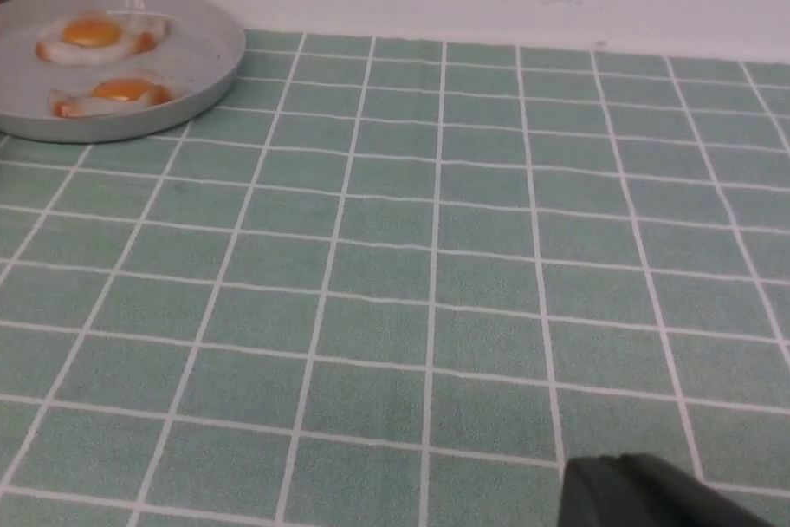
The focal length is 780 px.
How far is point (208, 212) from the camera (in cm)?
39.8
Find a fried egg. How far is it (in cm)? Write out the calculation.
Pixel: (95, 37)
Endpoints: (38, 38), (165, 38)
Size in pixels = 165 - 38 = 127 px
Actual size ≈ 8.2 cm
Depth = focal length × actual size / size in pixels = 780 × 8.2 / 127 = 50.4 cm
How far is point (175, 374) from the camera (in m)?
0.316
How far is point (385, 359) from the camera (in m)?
0.322
